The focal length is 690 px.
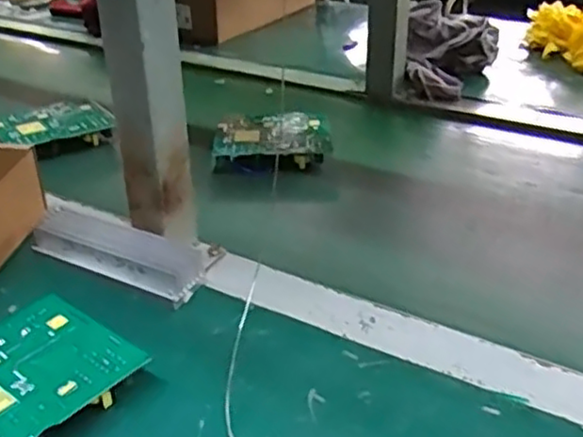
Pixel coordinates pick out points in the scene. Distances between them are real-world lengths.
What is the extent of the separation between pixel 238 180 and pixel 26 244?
22.8 centimetres

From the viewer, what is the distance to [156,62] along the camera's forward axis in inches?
19.89

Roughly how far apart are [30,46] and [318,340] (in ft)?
4.087

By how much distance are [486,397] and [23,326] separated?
1.048 feet

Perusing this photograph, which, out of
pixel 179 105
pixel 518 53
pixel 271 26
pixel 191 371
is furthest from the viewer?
pixel 271 26

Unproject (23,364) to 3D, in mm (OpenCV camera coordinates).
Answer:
(-176, 95, 449)

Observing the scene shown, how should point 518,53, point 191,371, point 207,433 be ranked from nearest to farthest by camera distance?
point 207,433 < point 191,371 < point 518,53

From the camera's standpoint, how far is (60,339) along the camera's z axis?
0.469 meters

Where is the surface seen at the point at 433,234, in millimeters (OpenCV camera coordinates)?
(133, 15, 644)

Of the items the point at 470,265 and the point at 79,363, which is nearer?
the point at 79,363

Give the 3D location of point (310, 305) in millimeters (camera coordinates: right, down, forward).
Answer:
(14, 67, 529)

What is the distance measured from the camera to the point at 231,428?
427 mm

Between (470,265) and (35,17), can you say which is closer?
(470,265)

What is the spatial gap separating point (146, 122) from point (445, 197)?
0.324 m

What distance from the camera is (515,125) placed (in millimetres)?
844

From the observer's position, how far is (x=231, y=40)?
1.162 meters

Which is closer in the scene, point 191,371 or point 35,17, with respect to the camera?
point 191,371

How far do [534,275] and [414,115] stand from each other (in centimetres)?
34.5

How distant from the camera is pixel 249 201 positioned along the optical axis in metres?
0.694

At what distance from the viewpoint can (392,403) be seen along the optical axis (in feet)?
1.448

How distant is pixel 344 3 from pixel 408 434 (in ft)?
3.819

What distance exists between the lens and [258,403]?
1.460 ft

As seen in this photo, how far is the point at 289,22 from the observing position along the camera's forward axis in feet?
4.183
